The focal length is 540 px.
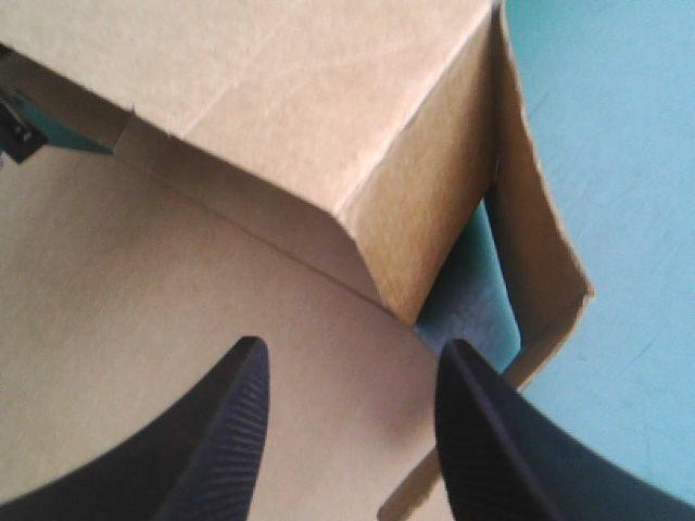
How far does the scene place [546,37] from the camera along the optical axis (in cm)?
37.7

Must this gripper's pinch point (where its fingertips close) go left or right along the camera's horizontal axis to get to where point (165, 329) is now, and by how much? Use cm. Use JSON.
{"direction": "left", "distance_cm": 13.2}

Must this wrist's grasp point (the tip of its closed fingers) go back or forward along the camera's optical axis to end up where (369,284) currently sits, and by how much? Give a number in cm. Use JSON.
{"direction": "forward", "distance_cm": 24.4}

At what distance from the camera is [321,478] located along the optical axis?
1.131 ft

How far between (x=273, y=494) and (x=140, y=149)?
27.1 centimetres

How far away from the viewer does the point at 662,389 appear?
319 mm

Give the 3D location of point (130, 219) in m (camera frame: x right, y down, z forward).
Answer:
(-0.165, -0.012, 0.414)

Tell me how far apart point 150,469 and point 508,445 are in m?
0.05

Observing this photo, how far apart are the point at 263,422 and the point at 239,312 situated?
0.896 feet

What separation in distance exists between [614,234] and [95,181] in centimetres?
38.0

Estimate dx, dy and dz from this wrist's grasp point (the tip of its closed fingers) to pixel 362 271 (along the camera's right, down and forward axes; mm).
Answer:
(10, -7, 247)

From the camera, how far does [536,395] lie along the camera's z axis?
1.088ft

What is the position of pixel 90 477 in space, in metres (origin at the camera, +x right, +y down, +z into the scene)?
(-0.032, 0.030, 0.068)

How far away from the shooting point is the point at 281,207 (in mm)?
391

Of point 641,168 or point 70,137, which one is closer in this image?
point 641,168

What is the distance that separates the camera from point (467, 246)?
14.02 inches

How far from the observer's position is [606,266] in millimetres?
339

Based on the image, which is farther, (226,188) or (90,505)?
(226,188)

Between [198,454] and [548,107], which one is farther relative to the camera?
[548,107]

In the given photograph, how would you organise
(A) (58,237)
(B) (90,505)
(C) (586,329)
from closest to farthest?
1. (B) (90,505)
2. (C) (586,329)
3. (A) (58,237)

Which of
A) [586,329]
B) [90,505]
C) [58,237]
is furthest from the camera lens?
[58,237]

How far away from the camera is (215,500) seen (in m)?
0.08

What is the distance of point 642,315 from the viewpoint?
32.9 centimetres

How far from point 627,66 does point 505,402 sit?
344mm

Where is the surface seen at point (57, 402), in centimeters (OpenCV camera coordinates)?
(-21.0, 12.2, 39.4)

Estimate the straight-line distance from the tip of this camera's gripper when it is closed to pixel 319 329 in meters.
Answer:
0.25

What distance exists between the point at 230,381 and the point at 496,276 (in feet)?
0.92
